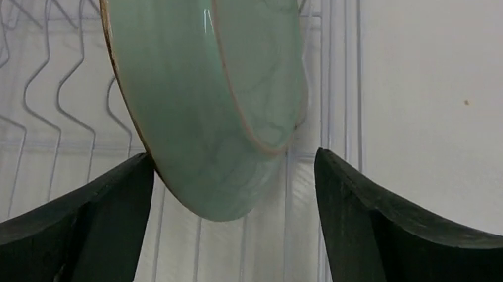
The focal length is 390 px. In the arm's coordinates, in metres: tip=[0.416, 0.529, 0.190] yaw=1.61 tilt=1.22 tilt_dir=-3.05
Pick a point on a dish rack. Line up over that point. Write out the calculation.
Dish rack: pixel (29, 118)
Spot straight below the gripper: (271, 200)
Offset right in the picture ≈ -0.205 m
Offset up in the picture ≈ 0.074 m
Picture right, in the arm's axes = (cos(yaw), sin(yaw)) = (cos(1.61), sin(1.61)) = (-0.039, 0.999)
Picture up, in the arm's axes = (-sin(yaw), cos(yaw)) = (-0.999, -0.039)
Move = offset right × picture right + offset up × picture up = -0.205 × (-0.039, 0.999) + 0.074 × (-0.999, -0.039) = (-0.066, -0.208) m
New position = tip + move = (0.416, 0.529) + (-0.066, -0.208) = (0.350, 0.321) m
Length of the move = √((-0.066)² + (-0.208)²) = 0.218 m
Lined up to begin with (within 0.02 m)? 0.218 ≥ 0.02, so no
